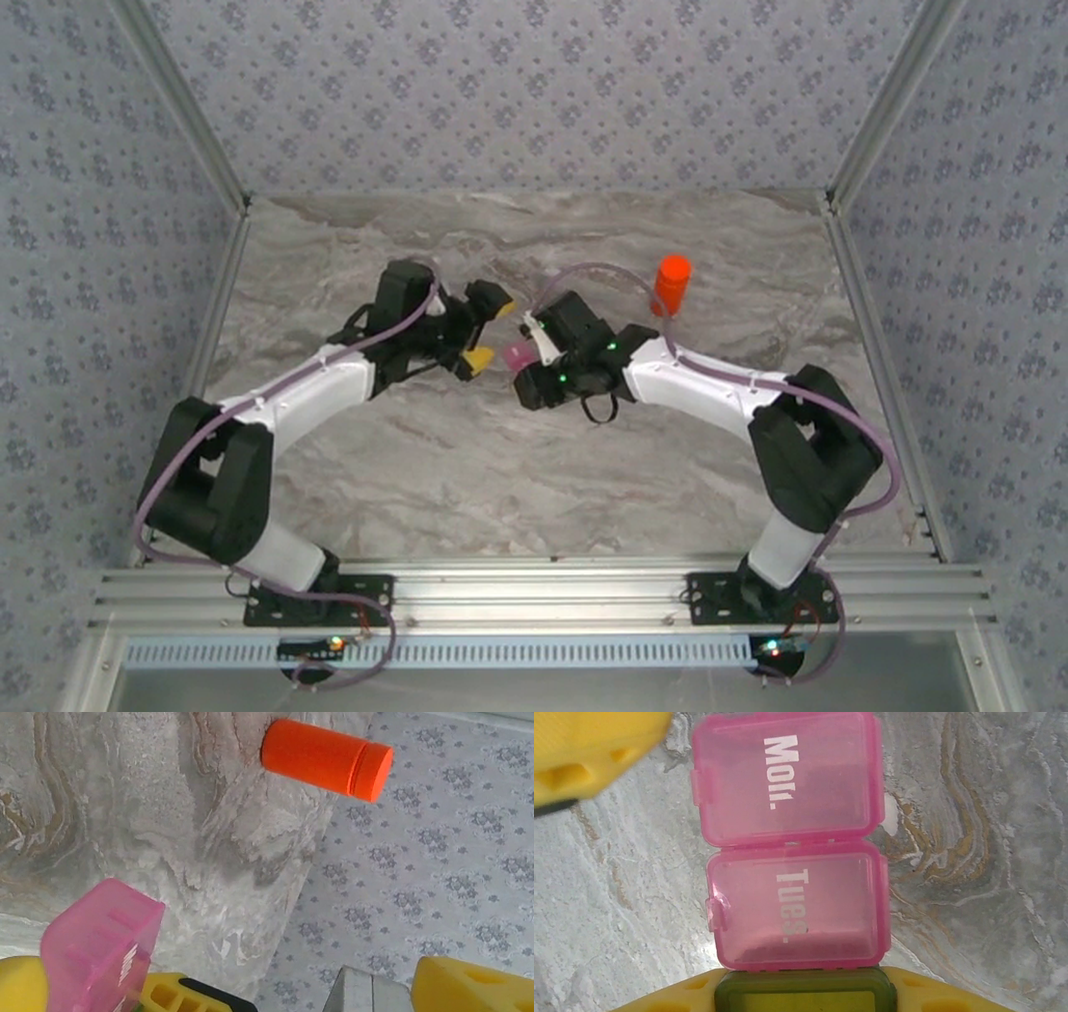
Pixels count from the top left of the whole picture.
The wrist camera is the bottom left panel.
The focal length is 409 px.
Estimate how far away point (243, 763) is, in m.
0.366
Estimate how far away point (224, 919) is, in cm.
45.6
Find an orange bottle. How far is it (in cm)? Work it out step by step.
Position in the image: (322, 758)
Opposite edges: (318, 787), (332, 731)
Size in the image = √((332 − 318)² + (787 − 731)²) = 58 px
Actual size ≈ 5.2 cm
Depth = focal length × actual size ÷ size in the image = 409 × 5.2 ÷ 58 = 36.7 cm
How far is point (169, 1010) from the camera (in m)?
0.168
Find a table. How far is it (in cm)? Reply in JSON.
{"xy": [93, 732], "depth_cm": 21.5}
